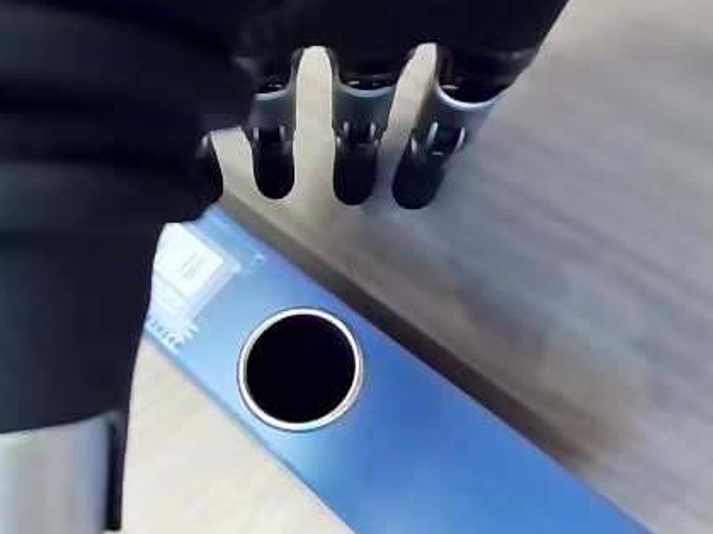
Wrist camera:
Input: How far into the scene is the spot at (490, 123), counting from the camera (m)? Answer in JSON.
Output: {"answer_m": 0.166}
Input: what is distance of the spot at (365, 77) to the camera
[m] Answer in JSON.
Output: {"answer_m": 0.132}
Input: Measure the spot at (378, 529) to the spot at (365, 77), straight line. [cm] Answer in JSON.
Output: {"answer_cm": 11.8}
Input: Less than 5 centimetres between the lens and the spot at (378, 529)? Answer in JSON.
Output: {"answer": false}
